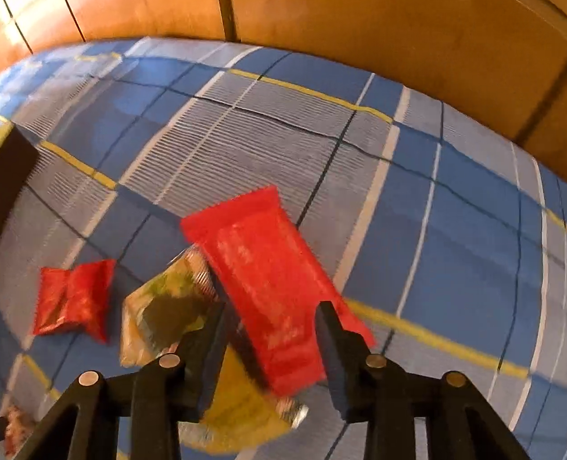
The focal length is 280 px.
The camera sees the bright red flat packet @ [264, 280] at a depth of 0.140 m.
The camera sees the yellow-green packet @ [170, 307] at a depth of 0.124 m.
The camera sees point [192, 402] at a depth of 0.060 m.
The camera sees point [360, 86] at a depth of 0.229 m.
